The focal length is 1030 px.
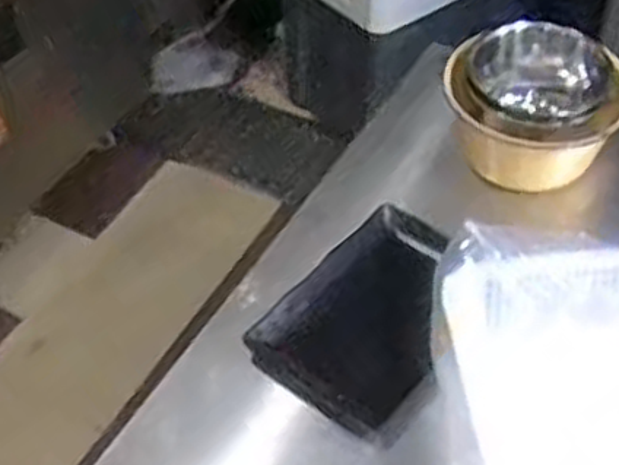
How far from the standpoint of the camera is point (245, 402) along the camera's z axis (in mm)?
1016

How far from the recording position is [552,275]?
103.4 centimetres

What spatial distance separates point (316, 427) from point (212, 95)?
182.8 cm

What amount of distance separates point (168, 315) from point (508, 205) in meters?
1.001

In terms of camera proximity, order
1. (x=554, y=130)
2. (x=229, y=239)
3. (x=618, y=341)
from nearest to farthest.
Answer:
(x=618, y=341), (x=554, y=130), (x=229, y=239)

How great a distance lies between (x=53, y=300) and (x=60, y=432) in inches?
10.43

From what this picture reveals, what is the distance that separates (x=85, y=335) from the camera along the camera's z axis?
6.878 feet

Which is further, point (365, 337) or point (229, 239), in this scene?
point (229, 239)

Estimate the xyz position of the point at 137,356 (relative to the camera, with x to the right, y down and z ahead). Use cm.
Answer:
(-34.9, 25.3, 209.8)

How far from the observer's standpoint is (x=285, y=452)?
97.1cm

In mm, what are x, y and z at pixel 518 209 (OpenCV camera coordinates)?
(258, -27, 1268)

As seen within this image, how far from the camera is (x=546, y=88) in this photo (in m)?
1.292

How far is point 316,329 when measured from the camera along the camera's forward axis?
107.6cm

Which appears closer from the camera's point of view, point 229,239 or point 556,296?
point 556,296

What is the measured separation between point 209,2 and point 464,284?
5.601 ft

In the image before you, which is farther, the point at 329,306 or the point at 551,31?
the point at 551,31

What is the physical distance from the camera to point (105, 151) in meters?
2.636

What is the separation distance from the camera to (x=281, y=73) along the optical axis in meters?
2.684

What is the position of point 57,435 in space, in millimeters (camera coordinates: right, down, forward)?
(-505, 407, 2060)

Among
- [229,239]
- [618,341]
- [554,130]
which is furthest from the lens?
[229,239]

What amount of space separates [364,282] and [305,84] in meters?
1.626

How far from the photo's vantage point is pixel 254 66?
105.48 inches

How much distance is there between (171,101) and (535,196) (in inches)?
63.03
